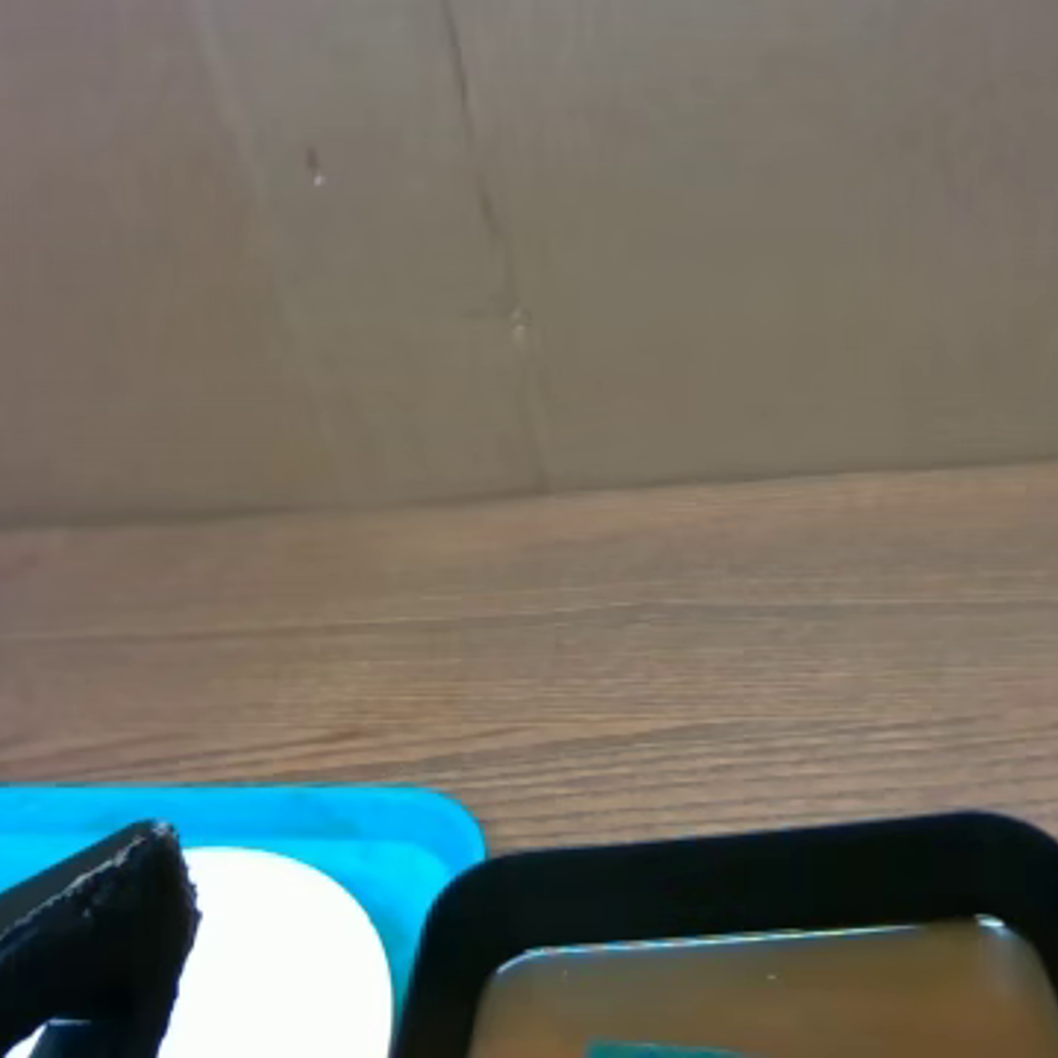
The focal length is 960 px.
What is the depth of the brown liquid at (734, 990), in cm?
28.6
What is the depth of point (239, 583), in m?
0.597
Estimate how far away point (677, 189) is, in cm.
55.6
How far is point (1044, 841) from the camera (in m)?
0.274
